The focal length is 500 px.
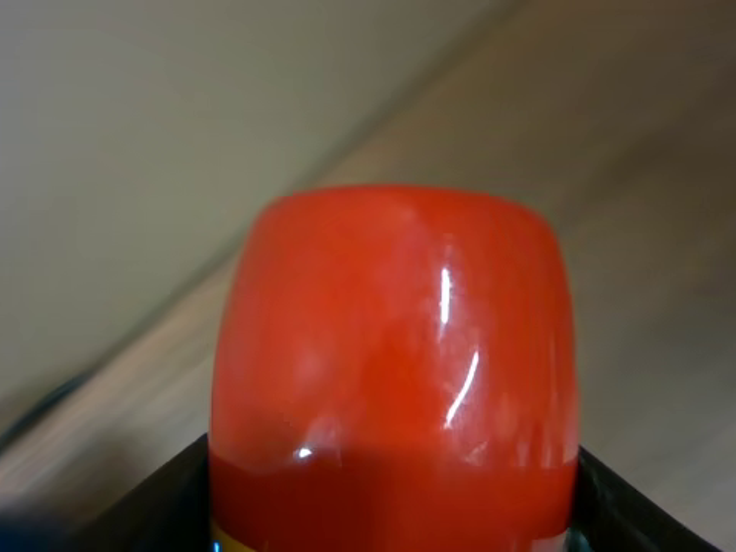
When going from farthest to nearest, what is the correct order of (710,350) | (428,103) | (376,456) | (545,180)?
1. (428,103)
2. (545,180)
3. (710,350)
4. (376,456)

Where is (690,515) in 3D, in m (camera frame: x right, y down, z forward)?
(0.149, 0.111, 0.222)

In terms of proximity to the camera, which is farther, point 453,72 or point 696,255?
point 453,72

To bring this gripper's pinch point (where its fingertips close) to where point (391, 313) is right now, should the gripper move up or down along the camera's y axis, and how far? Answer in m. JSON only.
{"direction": "up", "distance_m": 0.029}

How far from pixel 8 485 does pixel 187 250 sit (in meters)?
0.17

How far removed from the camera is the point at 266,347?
0.08 m

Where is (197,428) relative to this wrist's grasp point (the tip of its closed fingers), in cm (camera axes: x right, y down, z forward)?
(-10.0, 5.2, 18.9)

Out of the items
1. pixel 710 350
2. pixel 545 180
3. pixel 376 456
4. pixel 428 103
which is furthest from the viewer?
pixel 428 103

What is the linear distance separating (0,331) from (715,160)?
1.277 feet

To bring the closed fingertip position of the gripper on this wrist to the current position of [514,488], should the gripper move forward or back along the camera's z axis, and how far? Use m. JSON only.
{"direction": "back", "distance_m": 0.025}

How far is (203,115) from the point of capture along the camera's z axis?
0.24 m

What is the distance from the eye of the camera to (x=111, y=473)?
0.29m

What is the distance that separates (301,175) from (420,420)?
0.849 ft

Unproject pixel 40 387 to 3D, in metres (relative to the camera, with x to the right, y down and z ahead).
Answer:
(-0.190, 0.065, 0.294)

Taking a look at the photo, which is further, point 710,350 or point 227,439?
point 710,350

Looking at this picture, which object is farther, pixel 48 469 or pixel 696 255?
pixel 48 469

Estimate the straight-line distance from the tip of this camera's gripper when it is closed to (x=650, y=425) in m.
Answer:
0.20

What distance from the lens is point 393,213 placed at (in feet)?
0.26

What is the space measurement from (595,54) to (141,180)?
0.27 meters

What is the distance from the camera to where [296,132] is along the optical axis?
0.28 meters

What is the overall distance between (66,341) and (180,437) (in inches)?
3.26

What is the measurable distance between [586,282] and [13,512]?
1.148ft

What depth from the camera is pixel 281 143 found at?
0.28 meters

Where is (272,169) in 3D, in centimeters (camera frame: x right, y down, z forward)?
(-5.5, -6.1, 28.9)

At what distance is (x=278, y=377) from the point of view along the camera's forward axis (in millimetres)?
73

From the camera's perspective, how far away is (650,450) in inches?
9.19

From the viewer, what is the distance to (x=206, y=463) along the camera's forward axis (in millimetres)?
80
